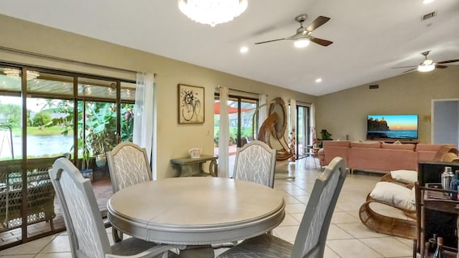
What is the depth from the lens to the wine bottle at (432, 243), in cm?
203.7
